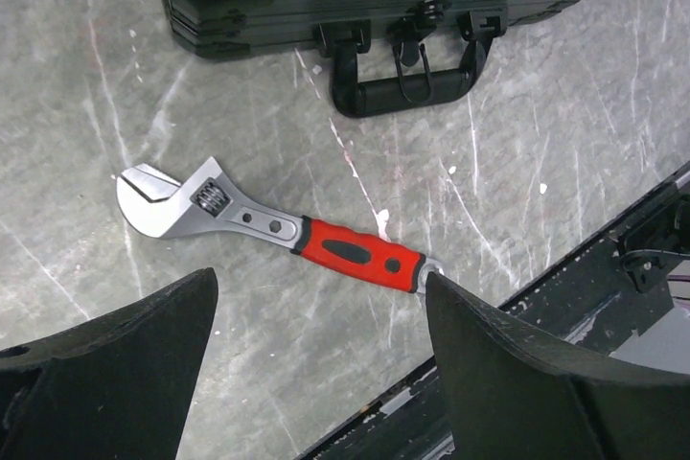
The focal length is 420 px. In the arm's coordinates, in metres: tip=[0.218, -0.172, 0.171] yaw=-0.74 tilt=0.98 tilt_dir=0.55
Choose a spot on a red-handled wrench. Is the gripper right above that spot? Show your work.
Red-handled wrench: pixel (172, 210)
Where the gripper would land: (244, 262)
Gap right in the picture ≈ -0.050 m
Gap up in the picture ≈ 0.034 m
Picture right, in the arm's axes = (cos(yaw), sin(yaw)) = (cos(-0.74), sin(-0.74)) = (0.738, -0.674)
Picture up, in the arm's axes = (-sin(yaw), cos(yaw)) = (0.674, 0.738)
Move = gap right * picture right + gap up * picture up = -0.050 * (0.738, -0.674) + 0.034 * (0.674, 0.738) = (-0.014, 0.059) m
Target = tip + move = (0.218, -0.172) + (-0.014, 0.059) = (0.204, -0.113) m
Distance to move = sqrt((-0.014)^2 + 0.059^2) = 0.061 m
Lined up (within 0.02 m)? 0.061 >= 0.02, so no
